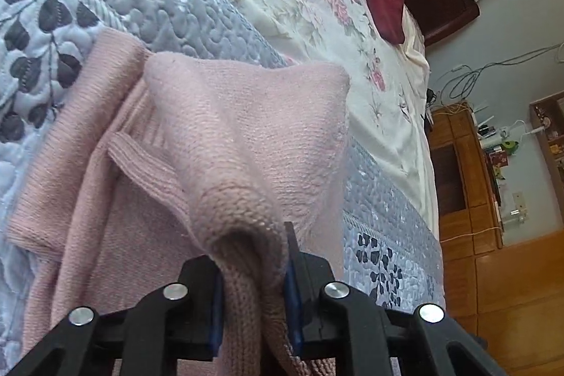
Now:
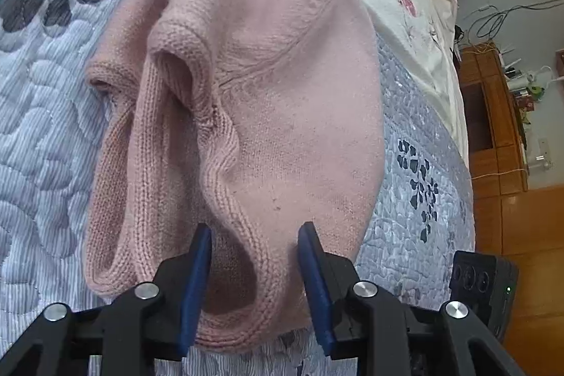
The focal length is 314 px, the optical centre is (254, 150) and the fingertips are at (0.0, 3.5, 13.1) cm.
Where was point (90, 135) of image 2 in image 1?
[17, 290]
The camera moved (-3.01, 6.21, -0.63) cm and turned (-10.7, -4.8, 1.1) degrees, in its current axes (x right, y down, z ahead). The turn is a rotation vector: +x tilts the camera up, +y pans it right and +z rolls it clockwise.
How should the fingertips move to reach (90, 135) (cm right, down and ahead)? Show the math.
Same point in image 1: (17, 290)
Lens distortion: too large to triangulate
Estimated depth: about 15.0 cm
Right of the camera: about -8.7 cm
Down from the camera: about -0.8 cm
Offset = (right, down, depth) - fingertips = (-8.7, -0.8, 15.0) - (0.0, 3.5, 13.1) = (-8.7, -4.3, 1.9) cm
Would closing now pinch that exact spot? no
